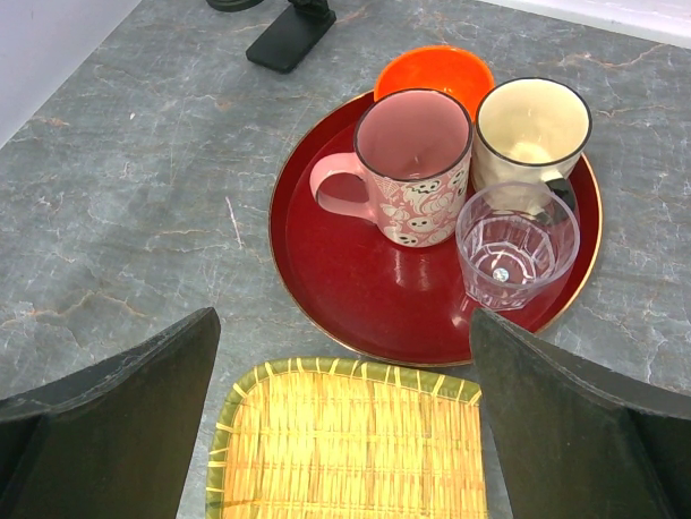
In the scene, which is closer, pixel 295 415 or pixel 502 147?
pixel 295 415

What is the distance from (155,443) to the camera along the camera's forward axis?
102mm

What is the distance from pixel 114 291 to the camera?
0.465m

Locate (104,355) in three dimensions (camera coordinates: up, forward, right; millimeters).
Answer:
(-95, 438, -238)

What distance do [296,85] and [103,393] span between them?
0.511 m

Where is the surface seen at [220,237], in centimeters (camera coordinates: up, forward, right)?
(2.3, 46.8, -13.2)

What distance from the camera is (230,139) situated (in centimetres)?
52.0

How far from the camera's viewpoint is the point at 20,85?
0.642 meters

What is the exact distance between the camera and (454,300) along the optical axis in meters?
0.391

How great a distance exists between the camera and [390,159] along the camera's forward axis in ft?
1.240

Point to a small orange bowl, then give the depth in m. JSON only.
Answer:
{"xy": [436, 69], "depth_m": 0.441}

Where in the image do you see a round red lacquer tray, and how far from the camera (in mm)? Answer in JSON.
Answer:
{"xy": [329, 267], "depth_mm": 425}

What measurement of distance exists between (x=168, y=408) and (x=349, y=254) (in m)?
0.324

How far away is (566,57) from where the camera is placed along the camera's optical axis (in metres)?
0.478

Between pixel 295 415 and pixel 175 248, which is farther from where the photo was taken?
pixel 175 248

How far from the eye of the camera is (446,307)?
390 millimetres

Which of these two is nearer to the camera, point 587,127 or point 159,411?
point 159,411

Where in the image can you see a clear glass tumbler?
(515, 239)

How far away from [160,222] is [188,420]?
0.412 meters

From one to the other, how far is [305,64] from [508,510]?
51.2 centimetres
